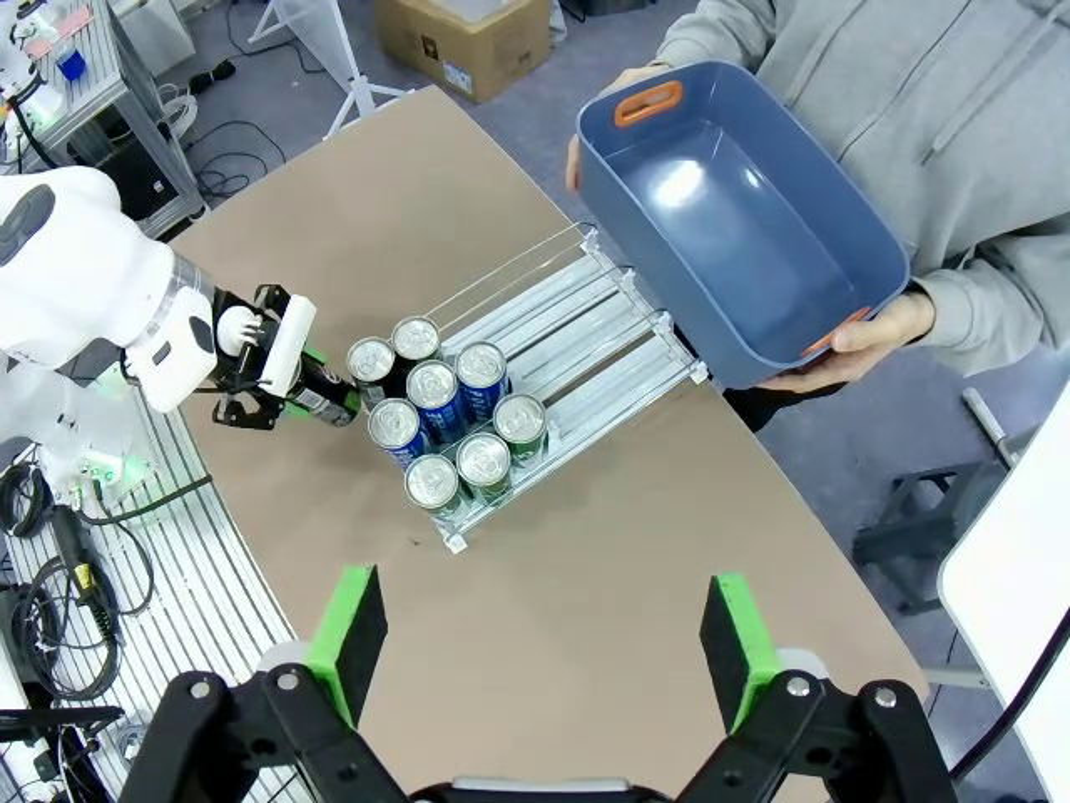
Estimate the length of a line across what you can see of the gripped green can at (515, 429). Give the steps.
Physical size ≈ 5.0 cm
Edge pixels: (495, 429), (547, 429)
Size in pixels = 547 - 495 = 52 px
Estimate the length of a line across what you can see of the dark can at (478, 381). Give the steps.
Physical size ≈ 4.8 cm
Edge pixels: (459, 384), (508, 379)
Size in pixels = sqrt((508 - 459)^2 + (384 - 379)^2) = 49 px
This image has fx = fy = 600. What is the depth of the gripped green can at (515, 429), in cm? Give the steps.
Distance from the camera = focal length * physical size / size in pixels = 600 * 5.0 / 52 = 57.7 cm
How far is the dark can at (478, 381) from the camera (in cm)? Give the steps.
Distance from the camera = focal length * physical size / size in pixels = 600 * 4.8 / 49 = 58.8 cm
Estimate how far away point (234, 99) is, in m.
2.045
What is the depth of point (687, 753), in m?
0.604
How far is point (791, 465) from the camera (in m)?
1.633
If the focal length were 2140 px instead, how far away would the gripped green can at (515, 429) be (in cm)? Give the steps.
Distance from the camera = focal length * physical size / size in pixels = 2140 * 5.0 / 52 = 205.8 cm
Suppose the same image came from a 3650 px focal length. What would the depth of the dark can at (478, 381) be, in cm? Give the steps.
Distance from the camera = focal length * physical size / size in pixels = 3650 * 4.8 / 49 = 357.6 cm
